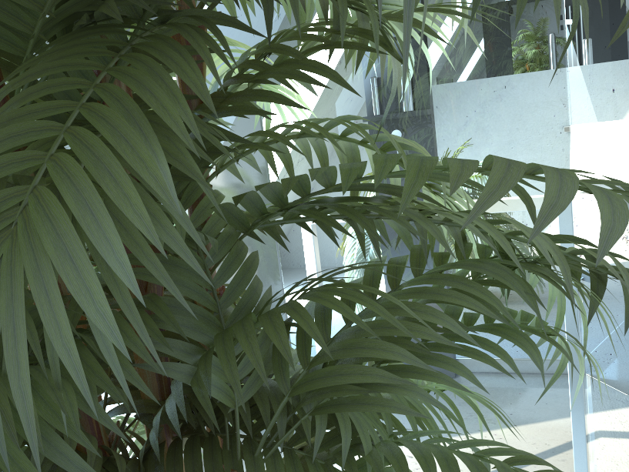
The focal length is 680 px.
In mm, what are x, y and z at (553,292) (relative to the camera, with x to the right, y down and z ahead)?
(260, 61, 741)

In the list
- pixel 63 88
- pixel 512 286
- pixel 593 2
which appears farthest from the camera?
pixel 593 2

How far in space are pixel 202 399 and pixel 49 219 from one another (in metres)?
0.22

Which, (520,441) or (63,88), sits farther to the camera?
(520,441)

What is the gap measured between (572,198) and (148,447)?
0.45 m

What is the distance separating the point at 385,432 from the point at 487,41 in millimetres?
1204

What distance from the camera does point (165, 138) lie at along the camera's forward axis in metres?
0.47

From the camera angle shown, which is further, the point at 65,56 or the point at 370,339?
the point at 370,339

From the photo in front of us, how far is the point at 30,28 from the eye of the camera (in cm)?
45

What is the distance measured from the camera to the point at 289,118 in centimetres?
178

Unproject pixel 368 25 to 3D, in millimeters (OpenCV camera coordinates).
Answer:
(47, -184, 594)

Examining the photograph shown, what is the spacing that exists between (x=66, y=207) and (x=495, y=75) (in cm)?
136

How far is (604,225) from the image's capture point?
1.00 feet

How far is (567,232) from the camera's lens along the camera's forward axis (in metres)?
1.48

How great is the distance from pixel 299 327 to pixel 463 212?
0.57ft

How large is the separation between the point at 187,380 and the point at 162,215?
169mm

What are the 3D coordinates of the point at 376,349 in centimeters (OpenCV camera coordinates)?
(5, 9, 53)

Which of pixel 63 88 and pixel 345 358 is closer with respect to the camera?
pixel 63 88

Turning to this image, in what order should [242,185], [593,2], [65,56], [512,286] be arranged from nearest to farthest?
1. [65,56]
2. [512,286]
3. [242,185]
4. [593,2]

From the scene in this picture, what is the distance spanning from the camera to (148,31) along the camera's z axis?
19.8 inches

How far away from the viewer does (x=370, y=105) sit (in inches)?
67.0

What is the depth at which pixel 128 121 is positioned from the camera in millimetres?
382

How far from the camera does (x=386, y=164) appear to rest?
398 mm
